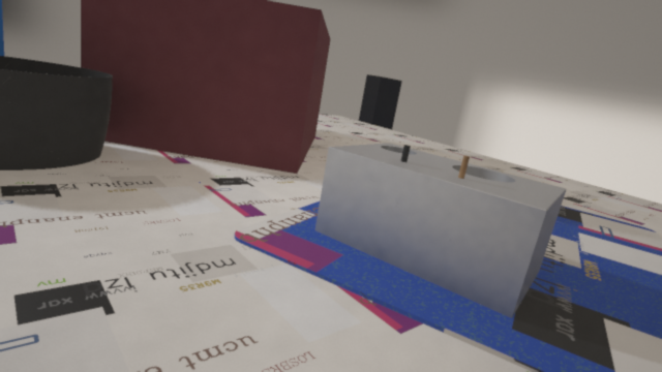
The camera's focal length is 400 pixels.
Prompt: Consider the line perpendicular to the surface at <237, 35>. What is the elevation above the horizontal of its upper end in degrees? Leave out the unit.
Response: 0

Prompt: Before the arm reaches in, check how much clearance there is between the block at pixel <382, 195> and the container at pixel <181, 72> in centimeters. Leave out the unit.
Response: 14.1

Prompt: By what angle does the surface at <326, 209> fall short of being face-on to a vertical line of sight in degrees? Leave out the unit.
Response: 90

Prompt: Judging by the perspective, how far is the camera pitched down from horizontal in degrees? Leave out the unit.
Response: 15

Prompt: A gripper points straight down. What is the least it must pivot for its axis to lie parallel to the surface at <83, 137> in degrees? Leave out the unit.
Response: 8

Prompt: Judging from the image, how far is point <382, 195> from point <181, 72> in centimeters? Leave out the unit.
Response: 32.5

